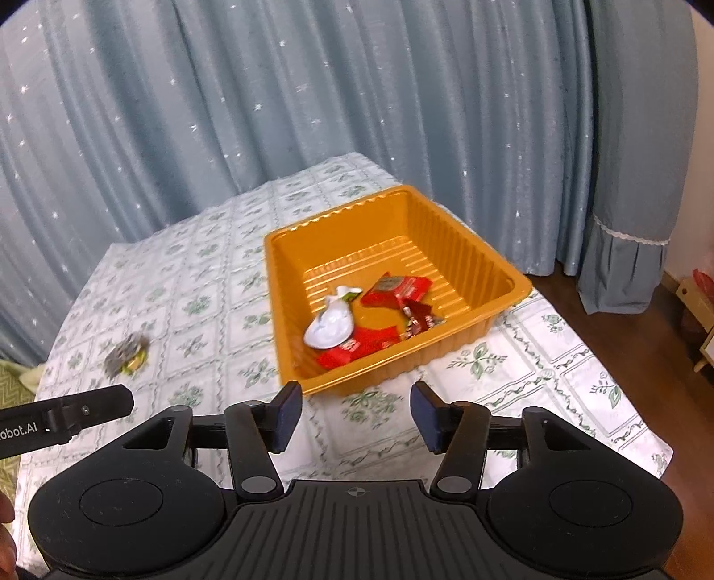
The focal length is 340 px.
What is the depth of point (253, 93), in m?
0.72
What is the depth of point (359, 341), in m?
0.31
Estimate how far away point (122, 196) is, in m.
0.74
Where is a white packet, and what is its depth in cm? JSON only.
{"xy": [330, 326], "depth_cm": 31.7}
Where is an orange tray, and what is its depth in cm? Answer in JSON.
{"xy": [512, 286], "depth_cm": 26.0}
